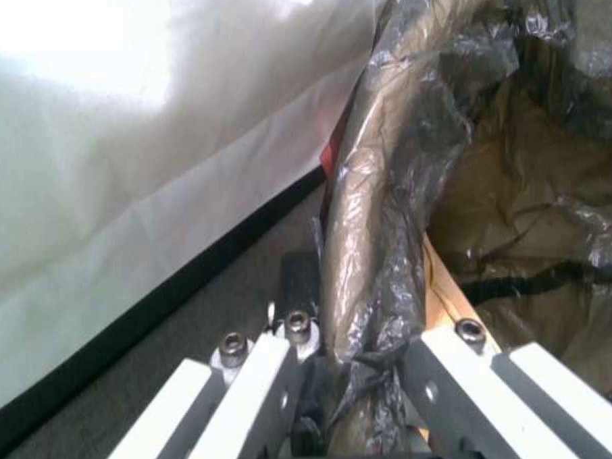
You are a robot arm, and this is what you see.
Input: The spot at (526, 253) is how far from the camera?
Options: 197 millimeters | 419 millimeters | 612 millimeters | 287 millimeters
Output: 197 millimeters
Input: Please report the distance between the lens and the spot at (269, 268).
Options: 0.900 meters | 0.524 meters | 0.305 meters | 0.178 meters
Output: 0.305 meters
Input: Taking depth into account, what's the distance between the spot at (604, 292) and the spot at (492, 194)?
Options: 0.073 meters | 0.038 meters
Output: 0.073 meters
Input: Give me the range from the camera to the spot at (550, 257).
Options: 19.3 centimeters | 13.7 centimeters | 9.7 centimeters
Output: 19.3 centimeters
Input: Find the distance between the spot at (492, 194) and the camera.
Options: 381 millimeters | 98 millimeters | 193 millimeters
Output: 193 millimeters
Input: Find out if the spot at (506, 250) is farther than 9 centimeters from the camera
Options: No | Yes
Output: Yes
